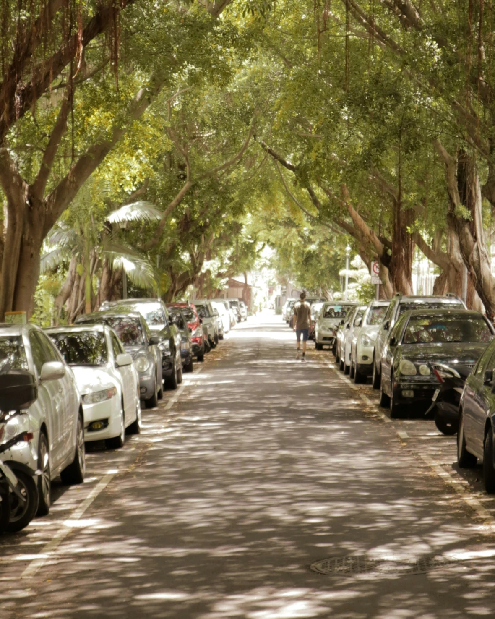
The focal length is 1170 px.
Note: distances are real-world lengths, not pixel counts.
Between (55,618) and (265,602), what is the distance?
4.17 ft

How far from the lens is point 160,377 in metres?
21.9

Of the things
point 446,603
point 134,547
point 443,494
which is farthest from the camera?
point 443,494

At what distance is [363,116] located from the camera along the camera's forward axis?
22.8 metres

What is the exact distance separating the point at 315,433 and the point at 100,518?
21.2 ft

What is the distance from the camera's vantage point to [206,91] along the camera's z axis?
3934cm

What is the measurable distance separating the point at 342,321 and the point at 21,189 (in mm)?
12684

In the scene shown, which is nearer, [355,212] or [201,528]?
[201,528]

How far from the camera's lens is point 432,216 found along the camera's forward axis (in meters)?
36.3

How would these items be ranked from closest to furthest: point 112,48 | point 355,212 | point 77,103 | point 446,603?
point 446,603, point 112,48, point 77,103, point 355,212

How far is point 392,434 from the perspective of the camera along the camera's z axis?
640 inches

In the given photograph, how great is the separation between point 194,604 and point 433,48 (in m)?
15.7

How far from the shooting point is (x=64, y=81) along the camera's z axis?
22959 millimetres

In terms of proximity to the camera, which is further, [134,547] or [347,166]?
[347,166]

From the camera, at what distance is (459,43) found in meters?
20.7

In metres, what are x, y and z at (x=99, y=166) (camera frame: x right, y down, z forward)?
(-3.60, -3.48, 28.64)

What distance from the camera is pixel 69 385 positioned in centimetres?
1197

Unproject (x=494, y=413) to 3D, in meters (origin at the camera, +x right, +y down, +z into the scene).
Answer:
(2.33, 0.98, 11.02)

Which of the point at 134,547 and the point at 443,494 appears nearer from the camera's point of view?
the point at 134,547

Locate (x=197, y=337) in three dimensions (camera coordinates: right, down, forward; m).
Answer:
(-1.51, 0.86, 35.82)

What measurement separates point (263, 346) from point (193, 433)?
3009cm

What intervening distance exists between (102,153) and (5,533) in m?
14.7

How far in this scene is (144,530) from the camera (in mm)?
9638
